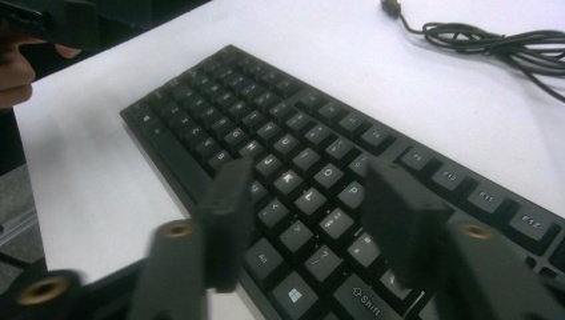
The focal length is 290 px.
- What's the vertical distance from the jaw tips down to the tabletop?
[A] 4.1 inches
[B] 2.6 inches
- [B] 2.6 inches
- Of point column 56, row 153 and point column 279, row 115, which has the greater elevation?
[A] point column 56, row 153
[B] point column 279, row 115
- [B] point column 279, row 115
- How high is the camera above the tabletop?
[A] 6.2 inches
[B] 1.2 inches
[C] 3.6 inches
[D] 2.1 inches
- [A] 6.2 inches
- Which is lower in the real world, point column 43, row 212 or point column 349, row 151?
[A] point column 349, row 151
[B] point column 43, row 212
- [B] point column 43, row 212
